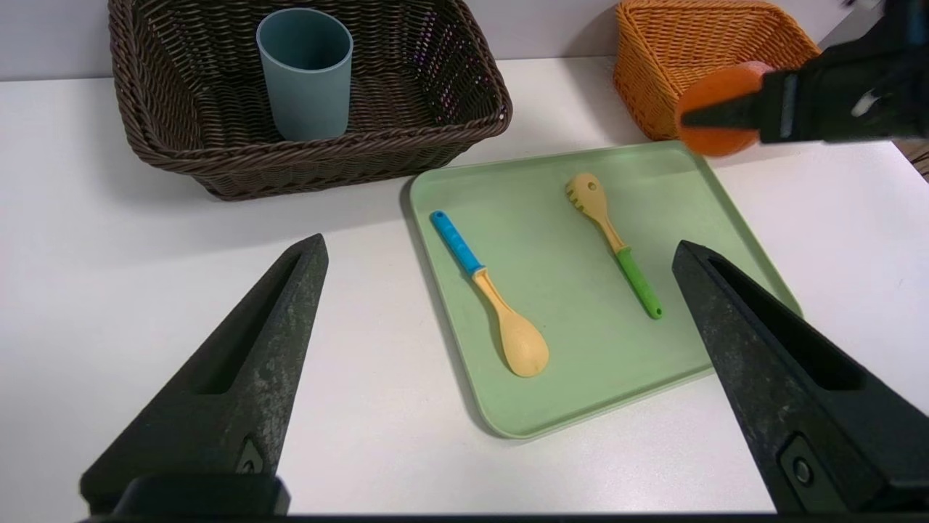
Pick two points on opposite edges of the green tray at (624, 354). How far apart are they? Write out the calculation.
Physical size ≈ 27.2 cm
Edges: (569, 154), (650, 393)
Size in pixels = √((650 - 569)² + (393 - 154)²) = 252 px
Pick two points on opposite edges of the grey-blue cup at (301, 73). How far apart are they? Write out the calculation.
Physical size ≈ 6.8 cm
Edges: (265, 78), (350, 68)
Size in pixels = √((350 - 265)² + (78 - 68)²) = 86 px
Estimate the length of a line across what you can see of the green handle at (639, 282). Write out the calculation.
Physical size ≈ 7.8 cm
Edges: (621, 249), (658, 318)
Size in pixels = √((658 - 621)² + (318 - 249)²) = 78 px
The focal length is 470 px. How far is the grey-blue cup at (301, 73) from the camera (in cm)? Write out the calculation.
Distance from the camera = focal length · physical size / size in pixels = 470 · 6.8 / 86 = 37.2 cm
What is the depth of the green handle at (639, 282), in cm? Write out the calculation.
Distance from the camera = focal length · physical size / size in pixels = 470 · 7.8 / 78 = 47.0 cm
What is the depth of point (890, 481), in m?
0.061
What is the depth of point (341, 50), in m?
0.396
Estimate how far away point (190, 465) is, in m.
0.062
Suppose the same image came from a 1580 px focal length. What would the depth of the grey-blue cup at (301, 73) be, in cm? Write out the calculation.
Distance from the camera = focal length · physical size / size in pixels = 1580 · 6.8 / 86 = 124.9 cm
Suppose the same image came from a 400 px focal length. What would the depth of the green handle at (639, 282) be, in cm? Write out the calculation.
Distance from the camera = focal length · physical size / size in pixels = 400 · 7.8 / 78 = 40.0 cm
